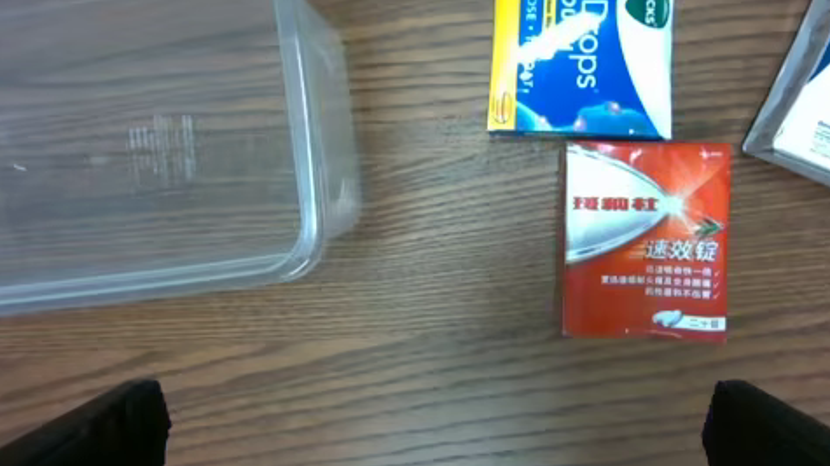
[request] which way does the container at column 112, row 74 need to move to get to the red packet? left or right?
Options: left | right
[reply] right
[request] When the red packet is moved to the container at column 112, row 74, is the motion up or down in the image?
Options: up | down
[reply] up
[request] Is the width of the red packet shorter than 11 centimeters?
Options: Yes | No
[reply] Yes
